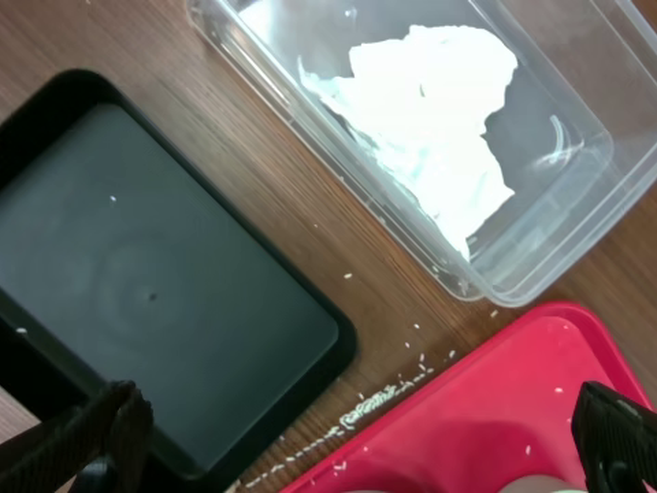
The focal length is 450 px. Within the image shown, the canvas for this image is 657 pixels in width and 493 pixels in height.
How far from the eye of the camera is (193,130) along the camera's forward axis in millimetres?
340

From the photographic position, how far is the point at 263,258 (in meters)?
0.343

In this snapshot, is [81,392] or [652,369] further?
[652,369]

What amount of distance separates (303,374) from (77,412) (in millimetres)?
277

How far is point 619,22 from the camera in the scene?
269 mm

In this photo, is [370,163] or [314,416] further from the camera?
[314,416]

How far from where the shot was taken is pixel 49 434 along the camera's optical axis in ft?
0.236

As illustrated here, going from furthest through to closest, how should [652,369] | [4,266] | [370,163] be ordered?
[652,369] > [4,266] > [370,163]

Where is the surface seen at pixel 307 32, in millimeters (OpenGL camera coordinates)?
(-16, 165, -342)

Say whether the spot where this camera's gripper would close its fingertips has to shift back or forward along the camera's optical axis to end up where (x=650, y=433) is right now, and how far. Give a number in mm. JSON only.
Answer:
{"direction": "back", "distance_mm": 29}

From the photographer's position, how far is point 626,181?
0.873ft

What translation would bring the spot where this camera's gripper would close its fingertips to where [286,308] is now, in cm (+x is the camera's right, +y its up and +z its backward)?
(-3.8, -1.4, -25.0)

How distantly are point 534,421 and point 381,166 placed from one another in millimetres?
246

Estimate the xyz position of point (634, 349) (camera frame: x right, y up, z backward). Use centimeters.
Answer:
(26.8, -9.1, -36.6)

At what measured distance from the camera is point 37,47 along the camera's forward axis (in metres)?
0.332

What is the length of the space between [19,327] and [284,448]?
0.695 ft

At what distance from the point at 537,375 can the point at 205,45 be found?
1.217 feet

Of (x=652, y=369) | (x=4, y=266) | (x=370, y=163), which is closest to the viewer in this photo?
(x=370, y=163)

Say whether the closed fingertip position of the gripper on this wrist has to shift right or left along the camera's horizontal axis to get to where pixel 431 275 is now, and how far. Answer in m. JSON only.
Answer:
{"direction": "right", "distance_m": 0.077}

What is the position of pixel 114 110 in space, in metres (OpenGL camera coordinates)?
(-0.155, 0.099, -0.335)

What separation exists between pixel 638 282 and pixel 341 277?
261 millimetres

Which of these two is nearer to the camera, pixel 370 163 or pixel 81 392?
pixel 370 163

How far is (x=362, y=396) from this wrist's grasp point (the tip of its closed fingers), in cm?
27.1

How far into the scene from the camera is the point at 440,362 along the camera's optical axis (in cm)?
35.5

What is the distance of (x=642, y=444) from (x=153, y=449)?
1.142 ft

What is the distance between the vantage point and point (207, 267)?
1.117 feet

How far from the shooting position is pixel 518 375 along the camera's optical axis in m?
0.356
